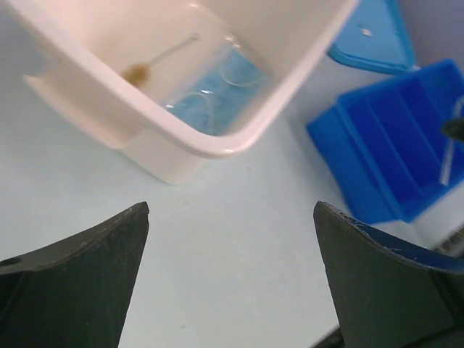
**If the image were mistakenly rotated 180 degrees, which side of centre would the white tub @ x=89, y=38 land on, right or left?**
right

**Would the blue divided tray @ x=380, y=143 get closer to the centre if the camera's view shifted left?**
no

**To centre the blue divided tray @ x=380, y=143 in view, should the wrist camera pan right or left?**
right

